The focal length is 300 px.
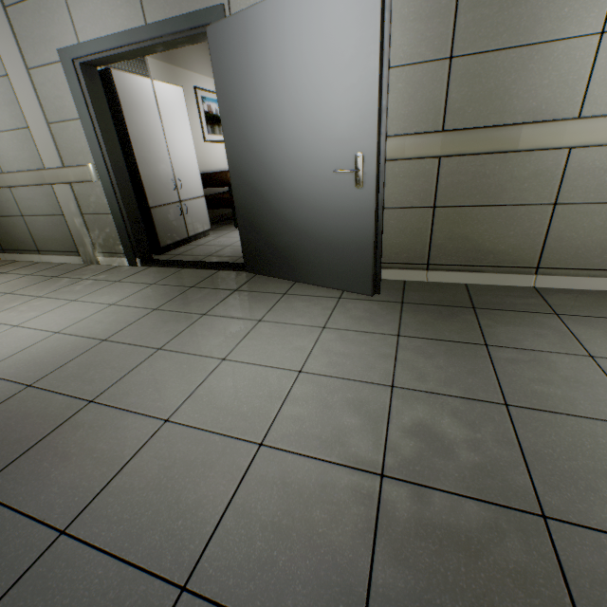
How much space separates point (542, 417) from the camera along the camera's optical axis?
131cm

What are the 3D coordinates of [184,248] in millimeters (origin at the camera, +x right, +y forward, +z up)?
(-1777, 4531, 828)

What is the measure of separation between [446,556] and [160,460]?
1075 millimetres

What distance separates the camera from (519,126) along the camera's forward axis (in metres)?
2.06

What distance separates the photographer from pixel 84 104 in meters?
3.09

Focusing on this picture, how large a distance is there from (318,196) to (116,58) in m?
2.47

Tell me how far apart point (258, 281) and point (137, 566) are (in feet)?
7.75

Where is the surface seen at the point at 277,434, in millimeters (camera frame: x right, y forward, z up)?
(-114, 1327, -574)

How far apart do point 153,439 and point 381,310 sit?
167 centimetres

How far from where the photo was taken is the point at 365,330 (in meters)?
2.05

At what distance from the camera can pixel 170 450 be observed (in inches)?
50.8

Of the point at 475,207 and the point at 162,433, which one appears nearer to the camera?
the point at 162,433

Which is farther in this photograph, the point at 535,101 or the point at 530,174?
the point at 530,174

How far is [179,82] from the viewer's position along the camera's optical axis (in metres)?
5.16

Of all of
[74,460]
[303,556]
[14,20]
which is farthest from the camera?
[14,20]

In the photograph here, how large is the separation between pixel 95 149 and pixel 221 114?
1.69m

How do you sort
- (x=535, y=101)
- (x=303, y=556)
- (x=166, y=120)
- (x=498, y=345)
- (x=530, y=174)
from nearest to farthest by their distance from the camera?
(x=303, y=556)
(x=498, y=345)
(x=535, y=101)
(x=530, y=174)
(x=166, y=120)

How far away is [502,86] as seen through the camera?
2.04 m

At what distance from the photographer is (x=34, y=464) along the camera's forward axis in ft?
4.20

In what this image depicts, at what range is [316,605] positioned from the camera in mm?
812

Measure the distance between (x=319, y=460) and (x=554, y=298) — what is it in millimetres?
2214

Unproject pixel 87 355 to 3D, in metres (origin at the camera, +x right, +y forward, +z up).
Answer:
(-1.44, 2.03, -0.34)

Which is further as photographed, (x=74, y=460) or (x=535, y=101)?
(x=535, y=101)
